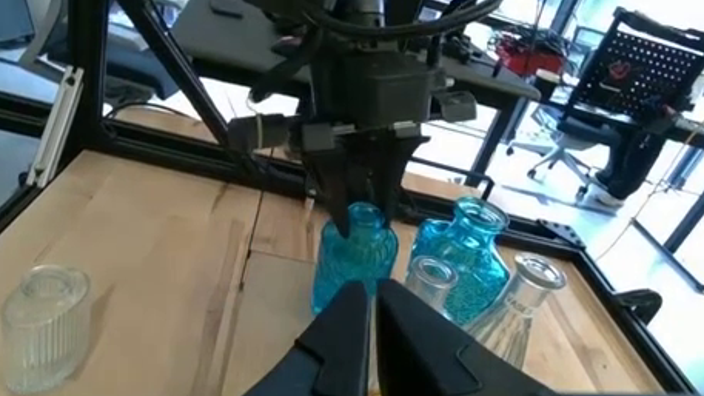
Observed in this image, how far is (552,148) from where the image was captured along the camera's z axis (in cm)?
366.5

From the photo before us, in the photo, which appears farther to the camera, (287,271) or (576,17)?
(576,17)

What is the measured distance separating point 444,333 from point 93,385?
37.3cm

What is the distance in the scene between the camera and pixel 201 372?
402 millimetres

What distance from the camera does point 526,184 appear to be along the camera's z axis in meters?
3.546

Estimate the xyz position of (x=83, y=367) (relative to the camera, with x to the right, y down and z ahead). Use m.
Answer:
(-0.209, 0.132, 0.371)

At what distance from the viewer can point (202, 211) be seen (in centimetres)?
60.4

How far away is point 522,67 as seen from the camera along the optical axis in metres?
2.658

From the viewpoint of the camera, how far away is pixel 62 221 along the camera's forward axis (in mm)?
511

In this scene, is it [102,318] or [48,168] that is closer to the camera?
[102,318]

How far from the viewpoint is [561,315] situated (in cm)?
64.6

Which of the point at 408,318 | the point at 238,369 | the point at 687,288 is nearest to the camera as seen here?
the point at 408,318

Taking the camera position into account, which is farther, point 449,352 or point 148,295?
point 148,295

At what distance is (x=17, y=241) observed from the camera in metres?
0.466

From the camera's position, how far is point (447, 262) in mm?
416

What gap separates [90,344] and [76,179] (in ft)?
0.869

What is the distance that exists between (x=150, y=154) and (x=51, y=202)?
15.8 centimetres

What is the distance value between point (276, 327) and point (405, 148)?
183 millimetres

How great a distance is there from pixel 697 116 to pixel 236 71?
272.5cm

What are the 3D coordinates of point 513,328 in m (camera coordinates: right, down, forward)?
(0.107, 0.087, 0.335)

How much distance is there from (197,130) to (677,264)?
3340 millimetres

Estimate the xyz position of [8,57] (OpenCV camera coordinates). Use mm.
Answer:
(-2090, -854, 2928)

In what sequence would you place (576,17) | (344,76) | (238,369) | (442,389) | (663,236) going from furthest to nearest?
(576,17) > (663,236) > (238,369) > (344,76) > (442,389)
